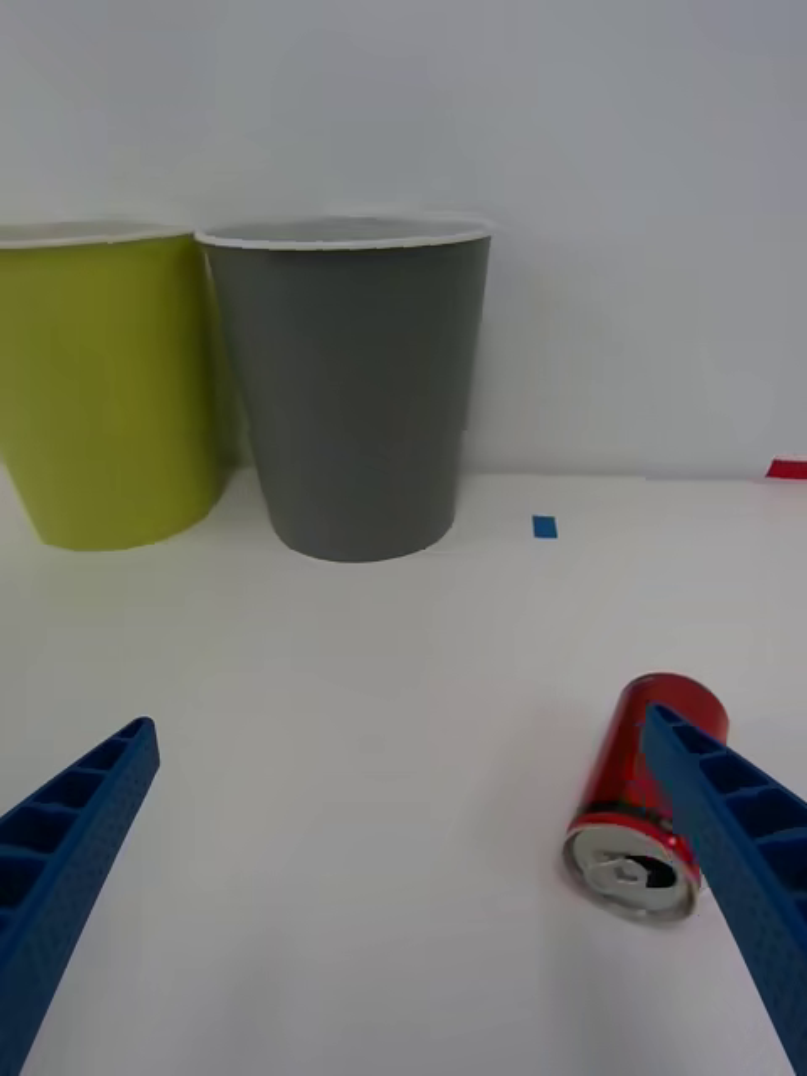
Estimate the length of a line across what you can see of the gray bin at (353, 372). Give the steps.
Actual size ≈ 28.1 cm
Edges: (342, 219), (342, 560)
Apparent size = 560 − 219 = 341 px
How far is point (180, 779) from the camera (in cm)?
33.3
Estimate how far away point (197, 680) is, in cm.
39.6
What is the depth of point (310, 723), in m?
0.366
